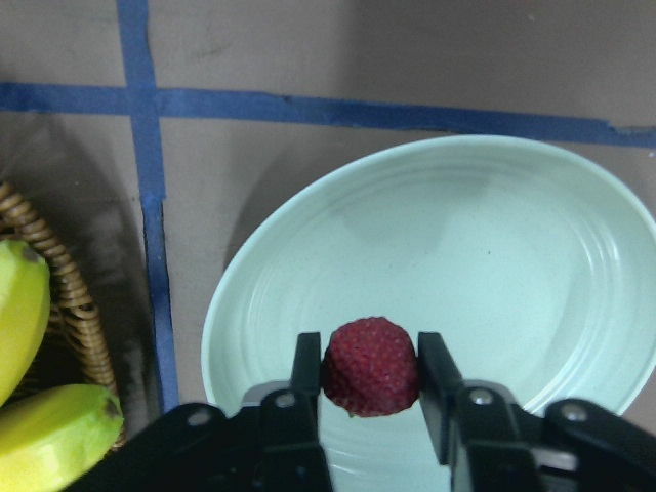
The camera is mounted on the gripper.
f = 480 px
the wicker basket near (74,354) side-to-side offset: Left by 4.3 inches
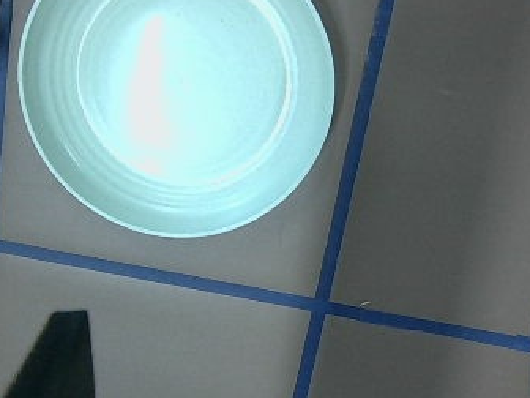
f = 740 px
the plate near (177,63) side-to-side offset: Left by 2.8 inches
